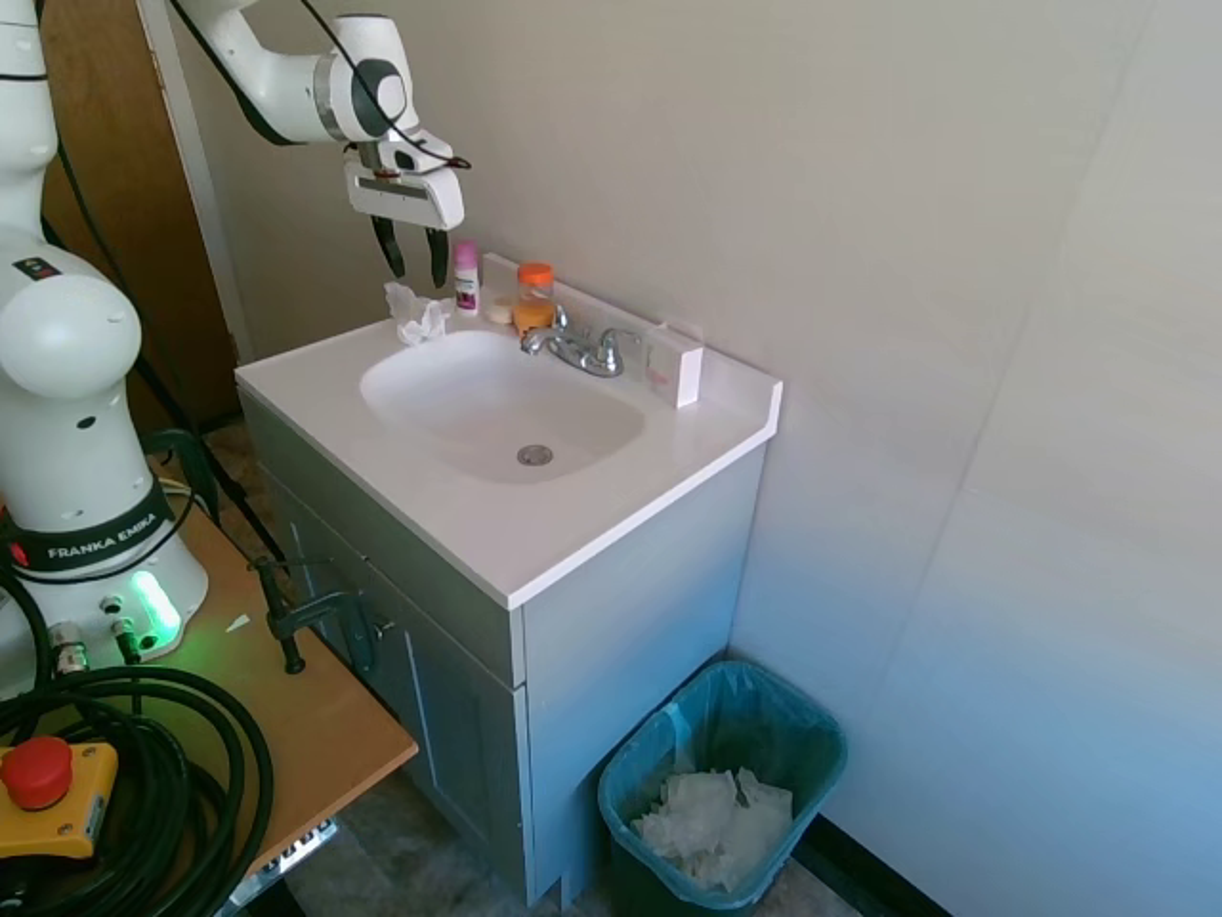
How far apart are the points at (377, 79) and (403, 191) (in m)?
0.178
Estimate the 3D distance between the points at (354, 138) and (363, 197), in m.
0.185
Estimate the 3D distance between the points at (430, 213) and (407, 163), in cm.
7.0
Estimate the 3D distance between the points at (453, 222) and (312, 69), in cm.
23.9
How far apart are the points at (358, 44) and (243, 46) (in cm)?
12.6
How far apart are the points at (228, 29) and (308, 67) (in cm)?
9.5
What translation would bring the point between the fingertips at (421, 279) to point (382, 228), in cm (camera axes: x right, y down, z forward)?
-4.8, -6.8, -3.1
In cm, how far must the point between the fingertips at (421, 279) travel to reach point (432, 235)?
10.0
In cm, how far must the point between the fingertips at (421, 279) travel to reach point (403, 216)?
10.7
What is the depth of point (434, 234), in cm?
104.0
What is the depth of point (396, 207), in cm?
104.3
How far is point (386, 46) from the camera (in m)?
0.906
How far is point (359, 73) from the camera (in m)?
0.847
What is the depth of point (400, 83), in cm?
90.6
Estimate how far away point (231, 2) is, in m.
0.697
